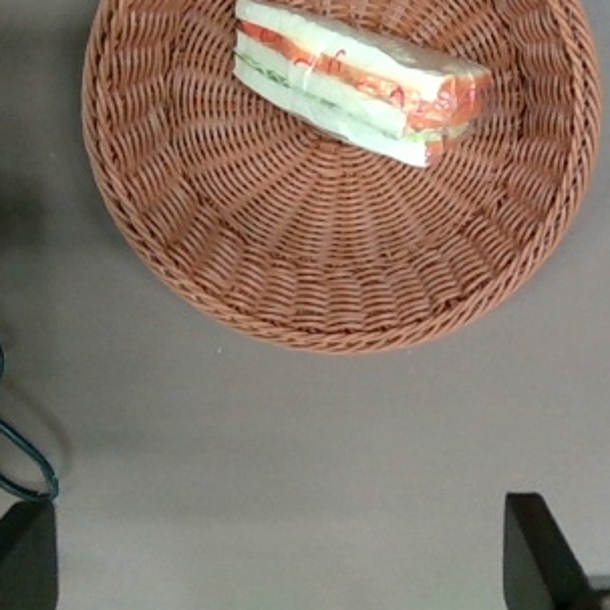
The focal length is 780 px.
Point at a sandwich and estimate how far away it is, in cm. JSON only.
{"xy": [359, 79], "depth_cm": 38.7}
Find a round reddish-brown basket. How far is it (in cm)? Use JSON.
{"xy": [329, 270], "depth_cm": 52.6}
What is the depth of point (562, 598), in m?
0.113
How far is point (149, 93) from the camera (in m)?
0.471
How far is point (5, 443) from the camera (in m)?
0.575
